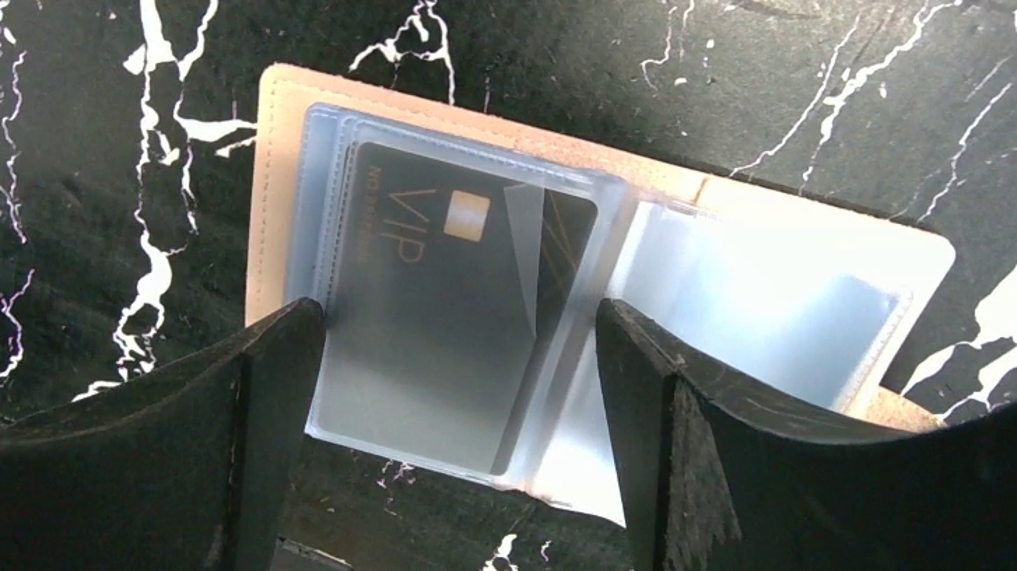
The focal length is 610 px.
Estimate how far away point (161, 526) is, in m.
0.074
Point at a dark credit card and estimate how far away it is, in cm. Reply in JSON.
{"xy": [463, 238], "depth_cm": 14.4}
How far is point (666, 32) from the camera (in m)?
0.126
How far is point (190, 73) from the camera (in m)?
0.142
